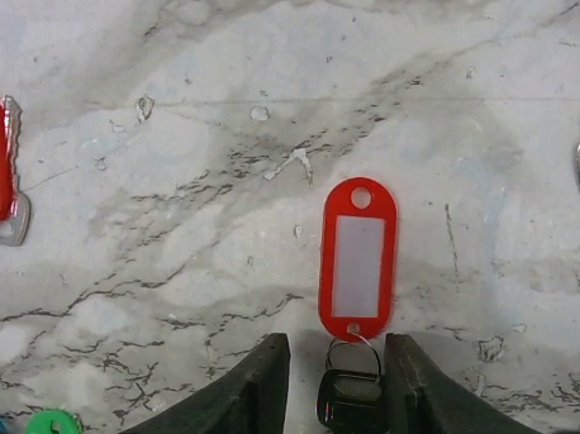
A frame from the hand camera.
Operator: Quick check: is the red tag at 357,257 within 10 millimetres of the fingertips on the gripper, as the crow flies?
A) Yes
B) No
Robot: B) No
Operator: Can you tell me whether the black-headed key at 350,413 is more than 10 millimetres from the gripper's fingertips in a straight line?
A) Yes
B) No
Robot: A) Yes
